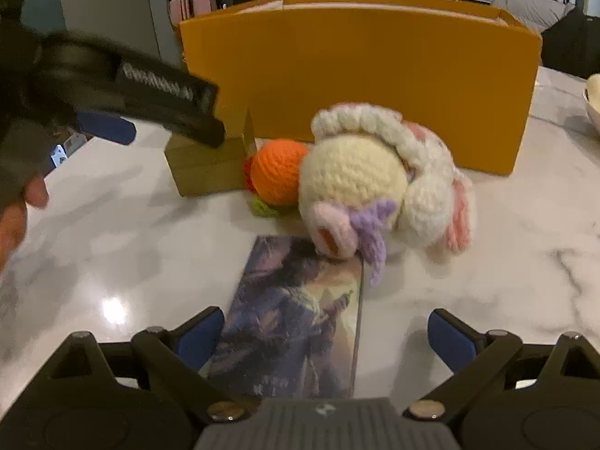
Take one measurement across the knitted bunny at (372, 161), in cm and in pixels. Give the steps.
True span ≈ 6.8 cm
Endpoints: (350, 103), (401, 239)
Apparent span = √((401 − 350)² + (239 − 103)²) = 145 px
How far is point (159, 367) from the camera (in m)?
0.071
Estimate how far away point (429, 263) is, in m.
0.191
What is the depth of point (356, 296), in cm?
14.7
